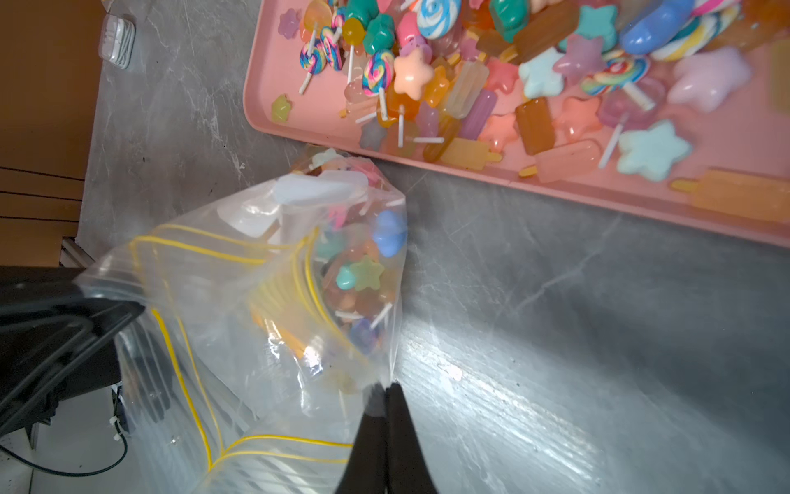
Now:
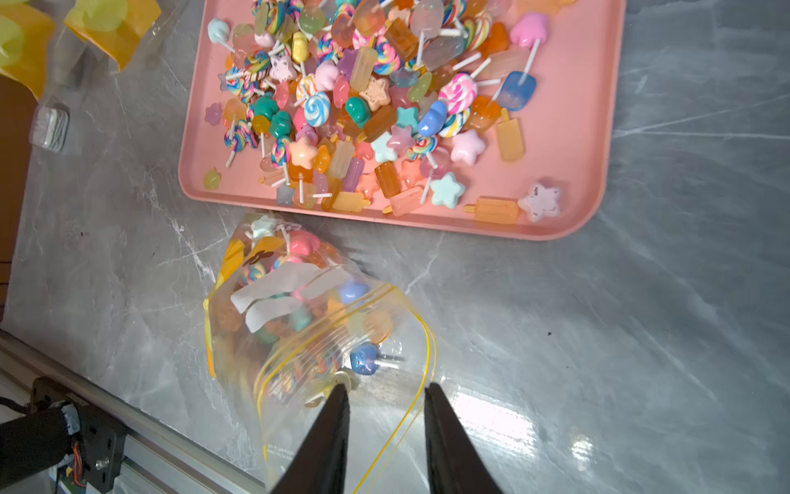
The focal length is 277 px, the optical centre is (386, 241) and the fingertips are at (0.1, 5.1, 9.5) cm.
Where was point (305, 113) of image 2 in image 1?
[418, 18]
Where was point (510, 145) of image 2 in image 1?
out of view
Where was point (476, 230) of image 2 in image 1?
[690, 221]
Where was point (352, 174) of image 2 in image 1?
[476, 114]
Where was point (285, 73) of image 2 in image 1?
out of view
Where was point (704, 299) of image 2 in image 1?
out of view
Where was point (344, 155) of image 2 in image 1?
[471, 83]
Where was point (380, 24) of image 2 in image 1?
out of view
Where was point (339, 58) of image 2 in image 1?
out of view
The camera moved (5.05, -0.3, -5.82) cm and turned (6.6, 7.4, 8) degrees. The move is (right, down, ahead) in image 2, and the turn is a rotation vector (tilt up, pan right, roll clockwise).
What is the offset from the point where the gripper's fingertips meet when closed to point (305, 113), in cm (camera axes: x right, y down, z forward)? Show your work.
Match in image 1: (418, 18)
Lens distortion: small
Without the rotation = (418, 18) rotated by (-6.6, -7.4, -8) degrees = (354, 67)
Disparity in x = 354 − 305 = 49 px
Pixels from centre = 354 − 386 = -32 px
Depth = (focal length × move right − pixels from centre × move ahead) / disparity = (277 × 5.05 − (-32) × (-5.82)) / 49 = (1398.85 − 186.24) / 49 = 1212.61 / 49 = 24.7 cm
Right of the camera ≈ -7.2 cm
Down from the camera ≈ -10.6 cm
From the fingertips = (right, down, depth) − fingertips = (-7.2, -10.6, 24.7) − (0.1, 5.1, 9.5) = (-7.3, -15.7, 15.2) cm
Would closing now pinch that exact spot? no
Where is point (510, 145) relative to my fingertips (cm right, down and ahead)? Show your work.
Match in image 1: out of view, so can't triangulate
Estimated depth ≈ 18.9 cm
Right of the camera ≈ 8.5 cm
Down from the camera ≈ -6.1 cm
From the fingertips = (right, down, depth) − fingertips = (8.5, -6.1, 18.9) − (0.1, 5.1, 9.5) = (8.4, -11.2, 9.4) cm
Would closing now pinch that exact spot? no
